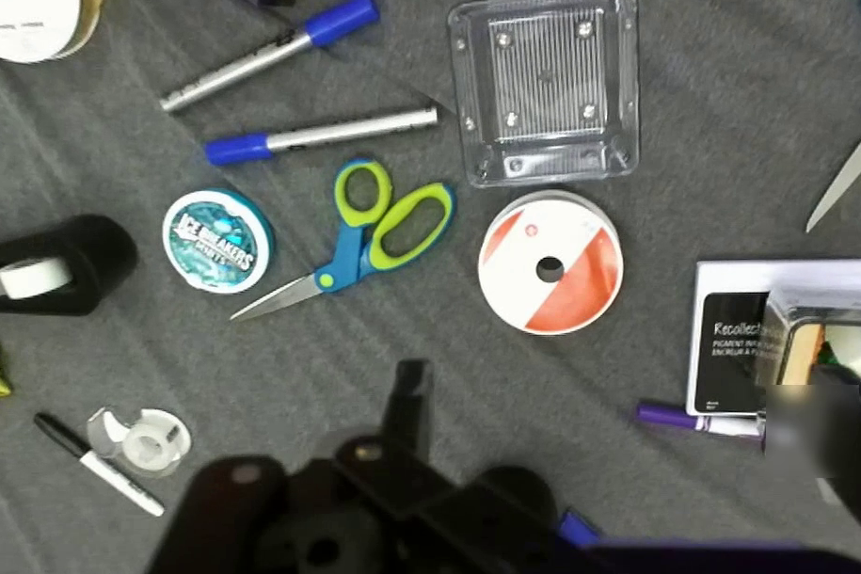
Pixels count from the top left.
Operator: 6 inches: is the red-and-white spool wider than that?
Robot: No.
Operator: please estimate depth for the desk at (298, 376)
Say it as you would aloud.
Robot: Twenty-two inches.
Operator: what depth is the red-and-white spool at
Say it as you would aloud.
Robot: Nineteen inches.
